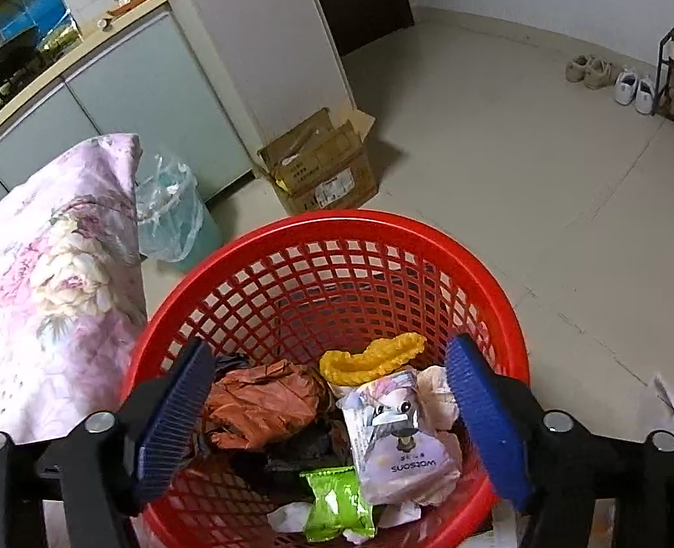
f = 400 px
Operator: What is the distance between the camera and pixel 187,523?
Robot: 15.8 centimeters.
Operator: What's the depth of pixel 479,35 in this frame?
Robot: 169.4 centimeters.
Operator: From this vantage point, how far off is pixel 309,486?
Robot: 22.7 centimeters.
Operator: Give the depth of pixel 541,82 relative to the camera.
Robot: 132.3 centimeters.
